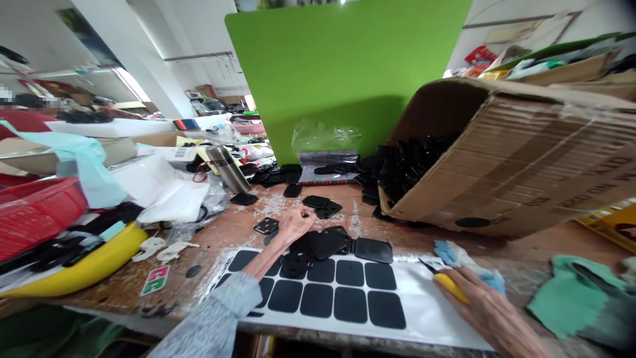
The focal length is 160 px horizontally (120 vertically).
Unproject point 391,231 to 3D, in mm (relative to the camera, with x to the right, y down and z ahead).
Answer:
(182, 186, 406)

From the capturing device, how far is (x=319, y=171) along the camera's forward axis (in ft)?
2.094

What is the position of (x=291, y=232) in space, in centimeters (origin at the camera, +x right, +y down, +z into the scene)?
(-5.7, 13.8, 29.6)

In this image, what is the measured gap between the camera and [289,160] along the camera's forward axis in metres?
0.676

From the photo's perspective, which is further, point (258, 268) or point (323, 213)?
point (323, 213)

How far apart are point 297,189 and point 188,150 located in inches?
17.35

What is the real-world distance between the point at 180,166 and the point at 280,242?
560 mm

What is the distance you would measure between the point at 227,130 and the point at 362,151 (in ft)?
3.237

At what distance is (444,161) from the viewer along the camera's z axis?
0.800ft

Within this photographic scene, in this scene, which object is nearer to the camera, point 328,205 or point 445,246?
point 445,246

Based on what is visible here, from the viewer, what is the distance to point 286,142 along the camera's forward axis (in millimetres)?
619

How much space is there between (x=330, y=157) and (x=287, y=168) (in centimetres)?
20.5

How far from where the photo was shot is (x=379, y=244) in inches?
14.23

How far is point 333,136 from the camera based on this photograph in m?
0.604

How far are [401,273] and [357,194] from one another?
297mm

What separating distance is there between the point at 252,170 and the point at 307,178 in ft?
0.938

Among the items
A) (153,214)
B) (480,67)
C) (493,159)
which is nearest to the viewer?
(493,159)

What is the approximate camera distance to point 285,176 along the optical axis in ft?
2.179

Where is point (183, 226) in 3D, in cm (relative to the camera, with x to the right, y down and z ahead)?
(-38.1, 17.6, 43.0)

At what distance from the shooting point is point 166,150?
0.574 meters

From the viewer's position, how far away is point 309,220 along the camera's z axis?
0.339m

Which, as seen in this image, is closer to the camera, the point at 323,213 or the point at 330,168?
the point at 323,213

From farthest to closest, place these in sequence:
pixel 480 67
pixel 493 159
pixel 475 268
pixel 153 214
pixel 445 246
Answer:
pixel 480 67
pixel 153 214
pixel 445 246
pixel 475 268
pixel 493 159
